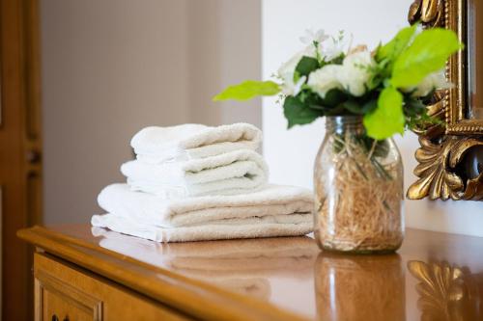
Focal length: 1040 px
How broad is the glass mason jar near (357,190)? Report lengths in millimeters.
approximately 107 mm

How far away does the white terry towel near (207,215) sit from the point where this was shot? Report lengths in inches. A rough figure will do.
approximately 57 in

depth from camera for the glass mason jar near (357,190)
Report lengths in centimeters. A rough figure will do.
approximately 126 cm

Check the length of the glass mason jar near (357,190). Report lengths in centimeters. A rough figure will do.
approximately 17 cm

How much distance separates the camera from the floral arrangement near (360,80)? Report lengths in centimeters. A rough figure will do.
approximately 120 cm

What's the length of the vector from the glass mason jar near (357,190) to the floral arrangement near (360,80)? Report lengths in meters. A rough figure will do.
approximately 0.14 m

